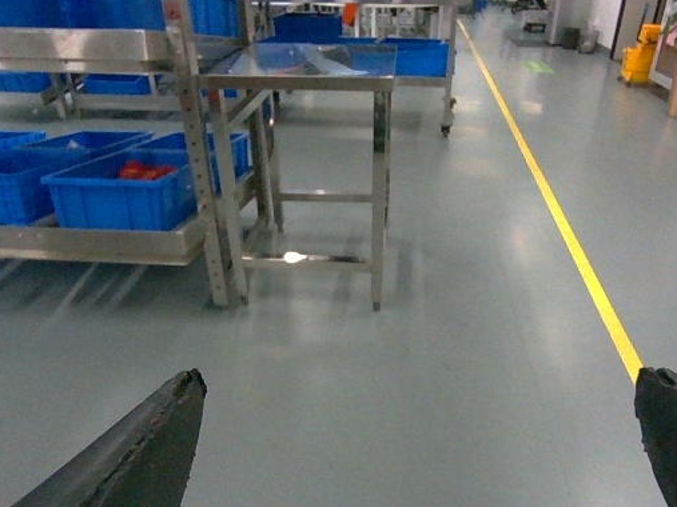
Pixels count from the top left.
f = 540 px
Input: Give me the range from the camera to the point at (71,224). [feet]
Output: The point at (71,224) sits about 5.4 ft away.
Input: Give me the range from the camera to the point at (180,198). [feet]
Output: The point at (180,198) sits about 5.6 ft away.
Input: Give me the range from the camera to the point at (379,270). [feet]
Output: The point at (379,270) sits about 5.8 ft away.
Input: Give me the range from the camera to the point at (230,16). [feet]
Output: The point at (230,16) sits about 6.7 ft away.
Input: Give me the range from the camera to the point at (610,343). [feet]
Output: The point at (610,343) sits about 5.5 ft away.
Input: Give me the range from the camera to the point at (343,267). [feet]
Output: The point at (343,267) sits about 5.9 ft away.
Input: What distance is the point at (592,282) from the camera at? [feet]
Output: It's about 6.5 ft away.
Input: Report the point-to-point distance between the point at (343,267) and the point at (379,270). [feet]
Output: The distance is about 0.4 ft.
